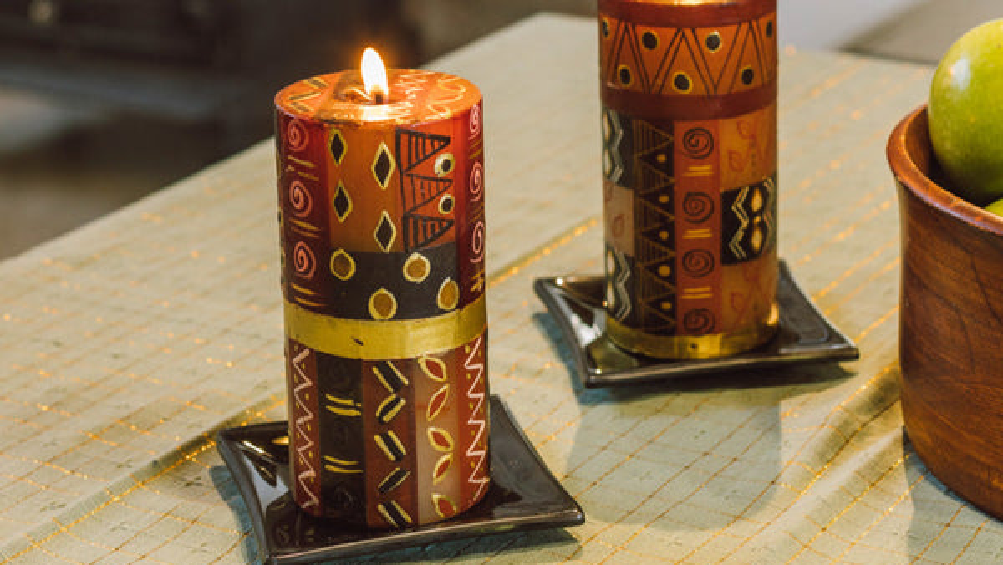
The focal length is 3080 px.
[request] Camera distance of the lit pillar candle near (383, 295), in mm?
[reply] About 1046 mm
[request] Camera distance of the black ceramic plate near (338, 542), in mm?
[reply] About 1054 mm
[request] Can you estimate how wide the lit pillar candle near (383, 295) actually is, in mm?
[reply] About 67 mm
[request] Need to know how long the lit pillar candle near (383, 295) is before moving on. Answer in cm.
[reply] About 16.2 cm
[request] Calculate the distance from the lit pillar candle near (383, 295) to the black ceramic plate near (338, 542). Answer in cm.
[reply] About 8.7 cm
